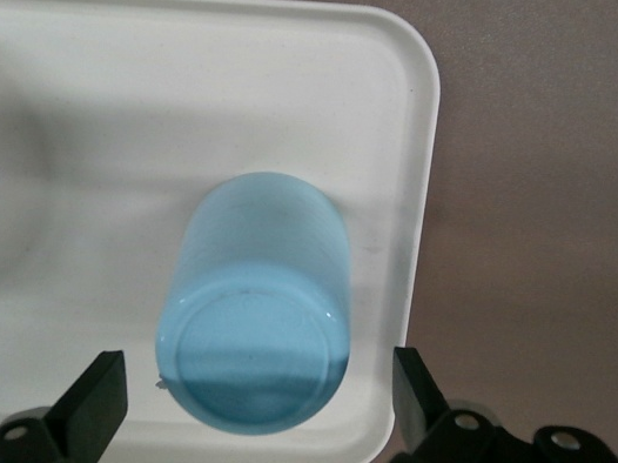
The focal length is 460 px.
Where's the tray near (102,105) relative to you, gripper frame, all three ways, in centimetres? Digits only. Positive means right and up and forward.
-6.9, 9.4, 3.5
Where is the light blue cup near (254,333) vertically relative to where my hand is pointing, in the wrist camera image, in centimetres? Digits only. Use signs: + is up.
2.7
